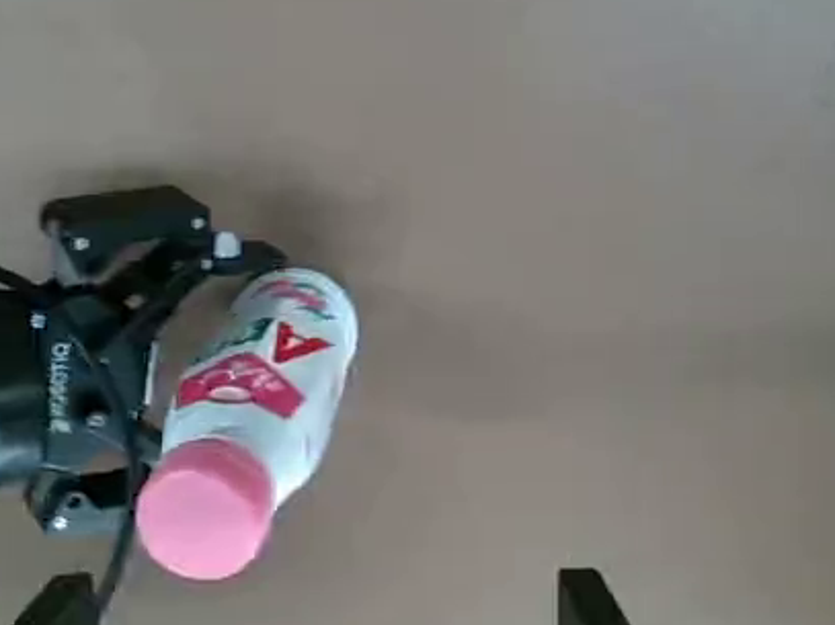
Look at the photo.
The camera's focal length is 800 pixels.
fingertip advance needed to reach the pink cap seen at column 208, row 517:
3.1 inches.
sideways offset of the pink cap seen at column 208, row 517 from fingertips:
Left: 1.7 inches.
